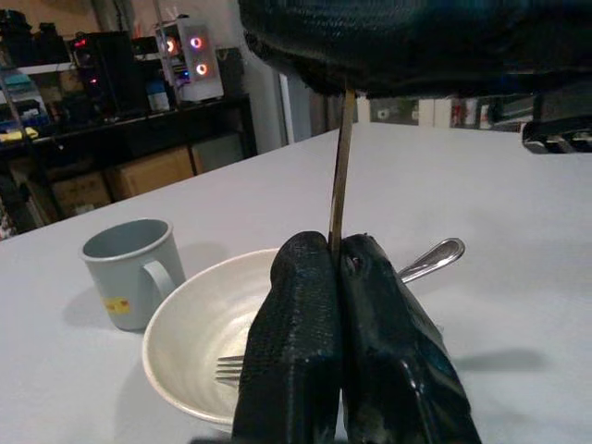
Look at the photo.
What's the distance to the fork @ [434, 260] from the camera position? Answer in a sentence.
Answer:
The fork @ [434, 260] has a depth from the camera of 24.1 cm.
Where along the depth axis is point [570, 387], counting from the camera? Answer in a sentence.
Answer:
The camera is separated from point [570, 387] by 23.8 cm.
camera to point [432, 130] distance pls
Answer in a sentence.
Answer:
Point [432, 130] appears at a camera distance of 89.1 cm.
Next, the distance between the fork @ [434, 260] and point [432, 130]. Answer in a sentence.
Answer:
As the crow flies, the fork @ [434, 260] to point [432, 130] is 73.2 cm.
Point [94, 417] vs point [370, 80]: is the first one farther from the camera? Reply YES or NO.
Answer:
YES
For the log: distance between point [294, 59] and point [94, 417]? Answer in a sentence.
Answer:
Point [294, 59] and point [94, 417] sit about 28.5 cm from each other.
